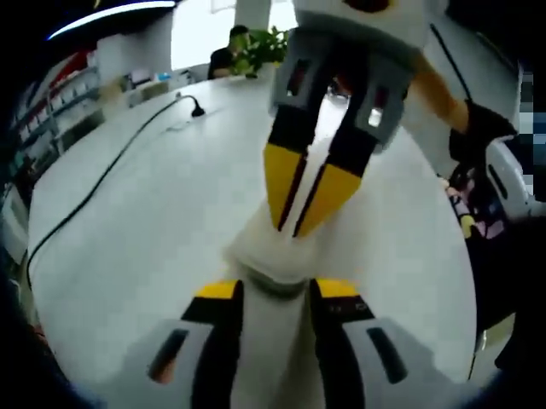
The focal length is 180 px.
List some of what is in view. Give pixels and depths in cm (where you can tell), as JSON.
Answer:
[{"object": "black cable", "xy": [97, 185]}, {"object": "white cutlery case", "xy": [272, 256], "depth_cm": 11.7}, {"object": "white counter", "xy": [153, 213], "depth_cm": 15.6}]

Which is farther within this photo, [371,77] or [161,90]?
[161,90]

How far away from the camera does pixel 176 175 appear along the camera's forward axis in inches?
8.00

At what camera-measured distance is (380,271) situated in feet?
0.436

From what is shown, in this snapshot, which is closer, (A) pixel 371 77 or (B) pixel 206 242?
(A) pixel 371 77

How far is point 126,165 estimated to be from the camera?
0.215m

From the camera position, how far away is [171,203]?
16.9 cm

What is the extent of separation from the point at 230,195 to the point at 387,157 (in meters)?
0.304

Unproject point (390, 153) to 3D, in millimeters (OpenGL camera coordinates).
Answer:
(237, 104, -315)

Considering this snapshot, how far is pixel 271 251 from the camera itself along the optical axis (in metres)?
0.119

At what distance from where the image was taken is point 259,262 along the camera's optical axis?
114 mm

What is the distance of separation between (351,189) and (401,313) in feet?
0.397

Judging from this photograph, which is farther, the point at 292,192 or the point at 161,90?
the point at 161,90

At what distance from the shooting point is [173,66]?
2439 mm

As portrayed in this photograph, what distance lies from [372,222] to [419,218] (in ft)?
0.290

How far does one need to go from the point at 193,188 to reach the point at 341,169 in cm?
16.4

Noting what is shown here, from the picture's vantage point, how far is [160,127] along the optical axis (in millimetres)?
328

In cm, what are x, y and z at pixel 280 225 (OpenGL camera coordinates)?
(0.1, -1.4, -10.9)
